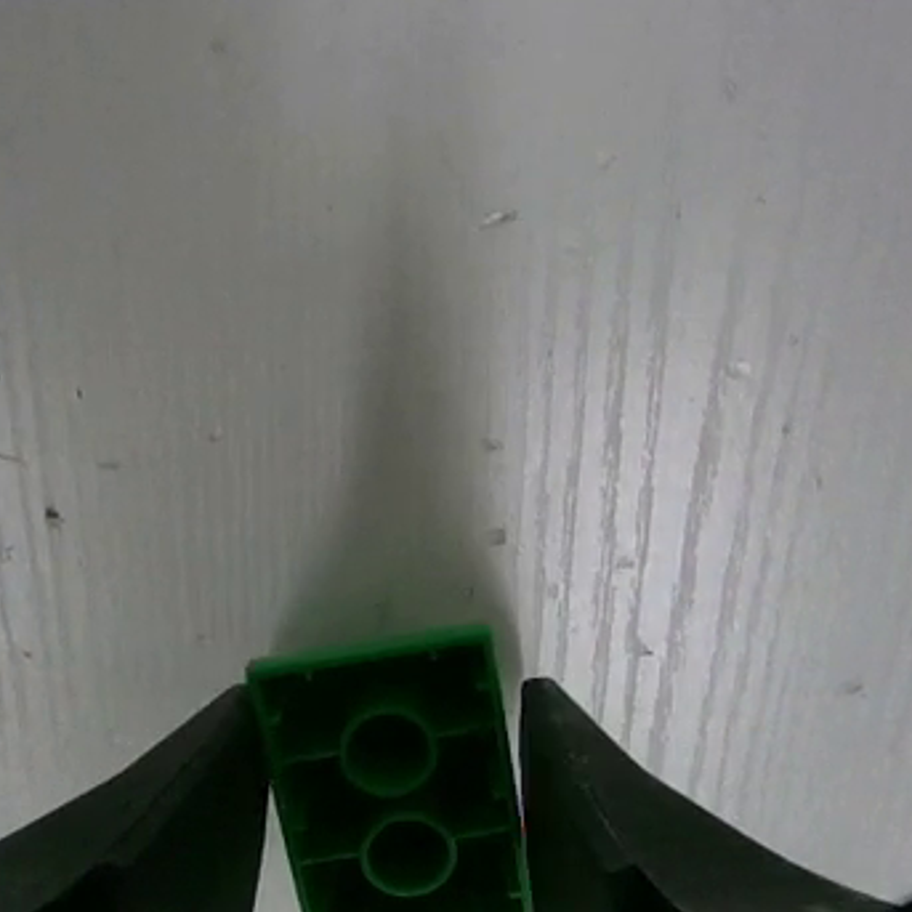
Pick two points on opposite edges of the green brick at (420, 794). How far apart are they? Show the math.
True size ≈ 3.2 cm
Edges: (280, 817), (511, 780)
Size in pixels = √((511 - 280)² + (817 - 780)²) = 234 px
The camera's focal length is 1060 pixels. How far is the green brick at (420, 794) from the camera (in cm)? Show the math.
Depth = focal length · true size / size in pixels = 1060 · 3.2 / 234 = 14.5 cm
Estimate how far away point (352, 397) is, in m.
0.144
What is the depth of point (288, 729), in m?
0.143
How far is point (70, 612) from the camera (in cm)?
15.2
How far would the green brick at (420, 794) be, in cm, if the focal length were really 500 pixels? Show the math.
Depth = focal length · true size / size in pixels = 500 · 3.2 / 234 = 6.8 cm
